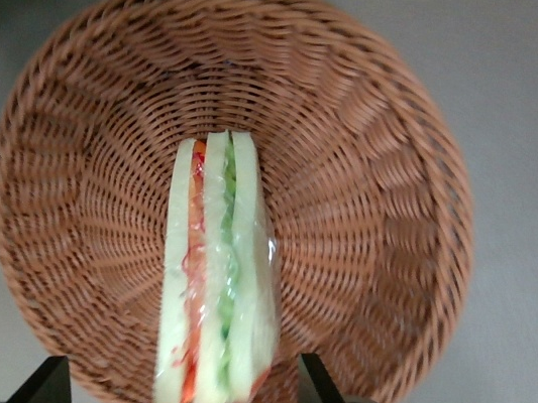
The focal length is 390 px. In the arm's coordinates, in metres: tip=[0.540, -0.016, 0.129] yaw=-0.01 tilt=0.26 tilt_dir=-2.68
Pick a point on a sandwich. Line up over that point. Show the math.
Sandwich: at (214, 286)
Going straight down, the gripper lands at: (215, 338)
Error right in the picture ≈ -0.004 m
Error up in the picture ≈ 0.018 m
Picture right, in the arm's axes = (cos(yaw), sin(yaw)) = (cos(-0.01), sin(-0.01)) = (1.000, -0.010)
Picture up, in the arm's axes = (-sin(yaw), cos(yaw)) = (0.010, 1.000)
Move = error right * picture right + error up * picture up = -0.004 * (1.000, -0.010) + 0.018 * (0.010, 1.000) = (-0.004, 0.018) m
Goal = tip + move = (0.540, -0.016) + (-0.004, 0.018) = (0.536, 0.002) m
Length of the move = sqrt((-0.004)^2 + 0.018^2) = 0.018 m
Lined up before moving (within 0.02 m)? 0.018 < 0.02, so yes
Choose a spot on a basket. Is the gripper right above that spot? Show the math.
Basket: at (364, 184)
Going straight down, the gripper lands at: (215, 338)
Error right in the picture ≈ 0.067 m
Error up in the picture ≈ 0.054 m
Picture right, in the arm's axes = (cos(yaw), sin(yaw)) = (cos(-0.01), sin(-0.01)) = (1.000, -0.010)
Picture up, in the arm's axes = (-sin(yaw), cos(yaw)) = (0.010, 1.000)
Move = error right * picture right + error up * picture up = 0.067 * (1.000, -0.010) + 0.054 * (0.010, 1.000) = (0.068, 0.053) m
Goal = tip + move = (0.540, -0.016) + (0.068, 0.053) = (0.608, 0.037) m
Length of the move = sqrt(0.068^2 + 0.053^2) = 0.086 m
Lined up (within 0.02 m)? 0.086 >= 0.02, so no
